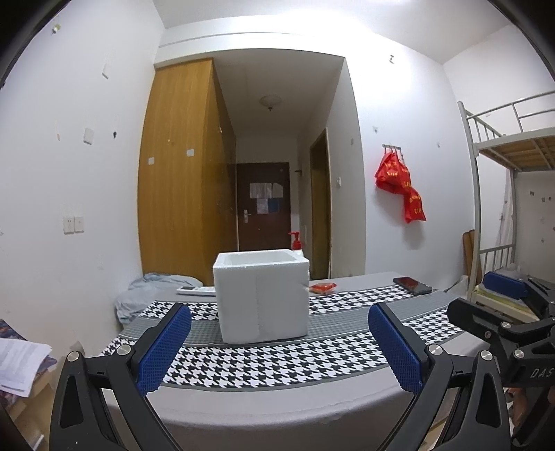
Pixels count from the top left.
Relative to the camera, is the spot at pixel (207, 110) farther off than the spot at pixel (111, 194)? True or false?
=> True.
Which has the larger depth value, the spot at pixel (239, 228) or the spot at pixel (191, 114)?
=> The spot at pixel (239, 228).
Ranking the spot at pixel (399, 241) and the spot at pixel (130, 391) by distance from the camera, which comes out farther?
=> The spot at pixel (399, 241).
Camera-to-spot at pixel (318, 181) range?
=> 301 cm.
I want to know how far the spot at pixel (130, 391) is from the spot at pixel (207, 110).
=> 199 cm.
